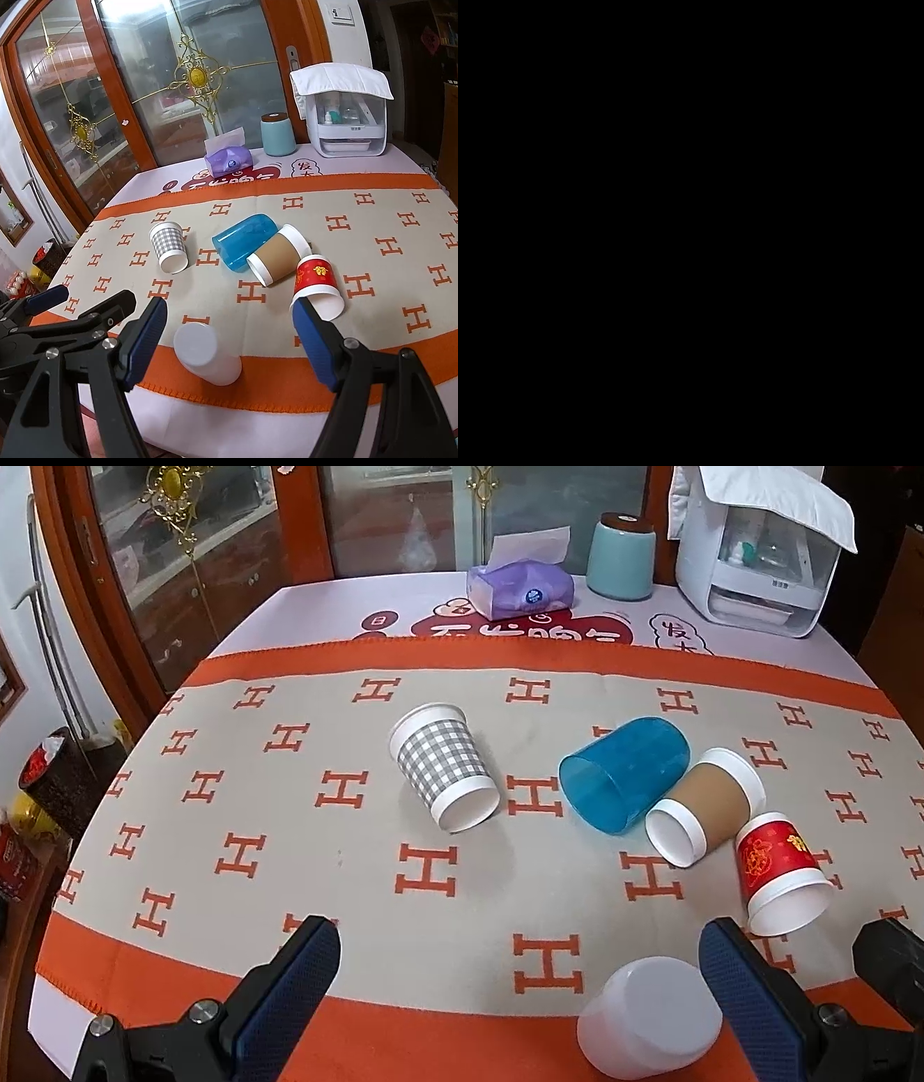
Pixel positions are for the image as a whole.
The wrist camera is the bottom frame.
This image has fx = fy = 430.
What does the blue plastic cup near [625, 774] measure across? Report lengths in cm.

Approx. 6.8 cm

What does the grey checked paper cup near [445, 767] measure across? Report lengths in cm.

Approx. 5.7 cm

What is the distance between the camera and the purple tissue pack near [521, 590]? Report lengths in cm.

Approx. 54.7 cm

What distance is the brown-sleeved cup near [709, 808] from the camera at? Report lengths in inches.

Approx. 11.5 in

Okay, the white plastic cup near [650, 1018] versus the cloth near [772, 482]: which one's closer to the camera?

The white plastic cup

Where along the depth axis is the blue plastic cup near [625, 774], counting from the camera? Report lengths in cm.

Approx. 30.9 cm

